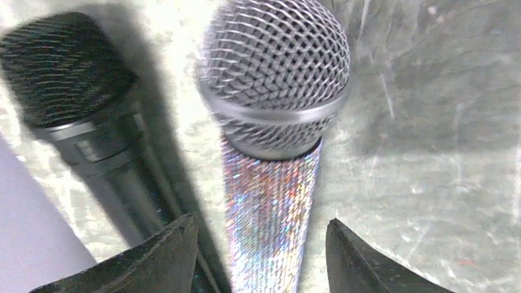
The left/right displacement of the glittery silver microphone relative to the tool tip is 6 mm to the right.
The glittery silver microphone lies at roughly 105 mm from the camera.
